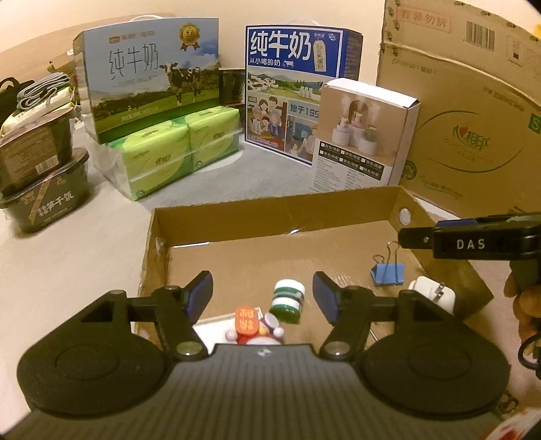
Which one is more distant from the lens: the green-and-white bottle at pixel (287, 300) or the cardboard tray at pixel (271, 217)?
the cardboard tray

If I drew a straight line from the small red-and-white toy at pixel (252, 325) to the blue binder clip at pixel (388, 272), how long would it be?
17.2 centimeters

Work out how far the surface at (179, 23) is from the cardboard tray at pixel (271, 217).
37.4 centimeters

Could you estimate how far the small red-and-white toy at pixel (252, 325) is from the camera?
18.6 centimeters

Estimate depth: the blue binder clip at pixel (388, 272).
26.2 centimeters

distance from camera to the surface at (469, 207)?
35.3 centimeters

